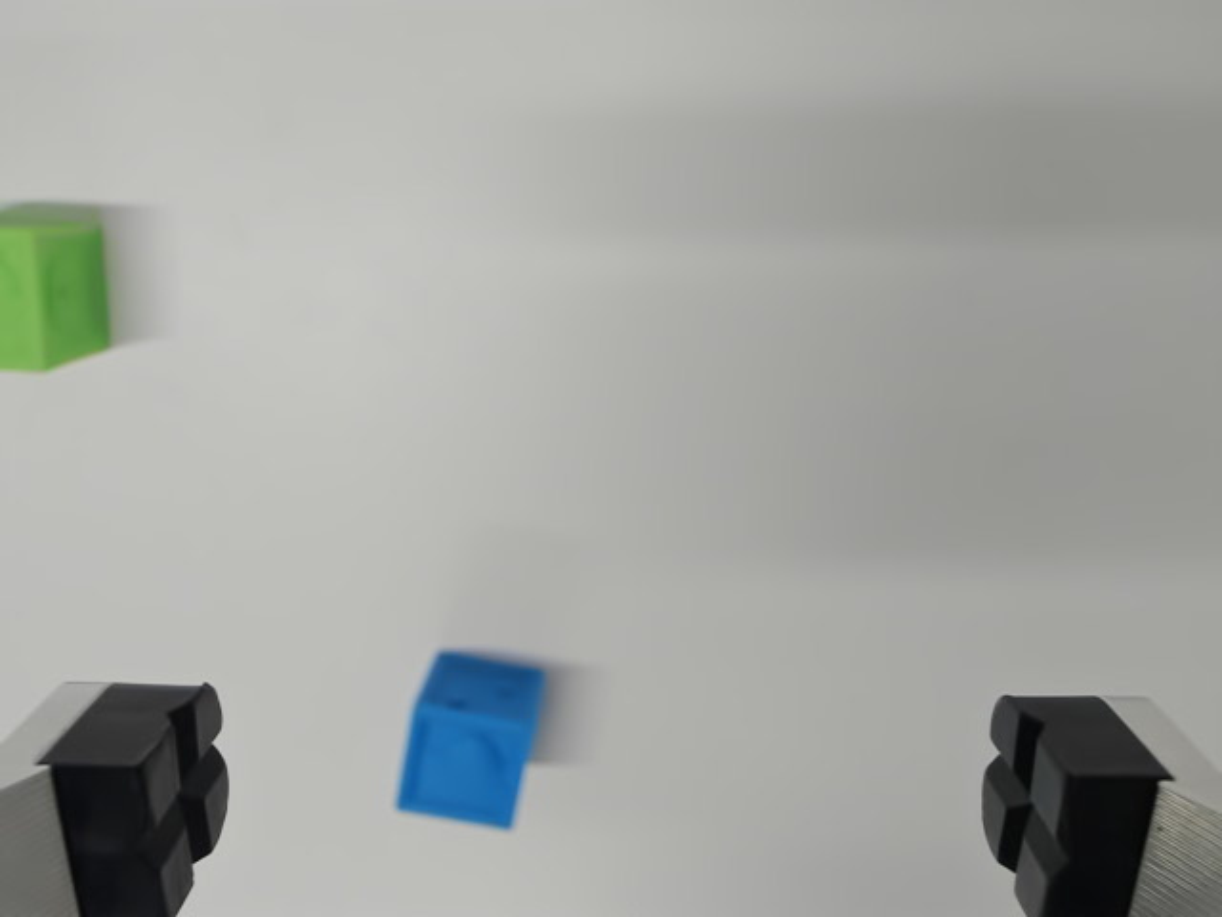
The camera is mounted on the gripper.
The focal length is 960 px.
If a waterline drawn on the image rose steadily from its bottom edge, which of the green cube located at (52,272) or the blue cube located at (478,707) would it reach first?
the blue cube
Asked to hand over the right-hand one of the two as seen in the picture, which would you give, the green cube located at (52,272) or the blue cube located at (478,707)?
the blue cube
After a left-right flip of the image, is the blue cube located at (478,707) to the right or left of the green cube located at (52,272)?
left
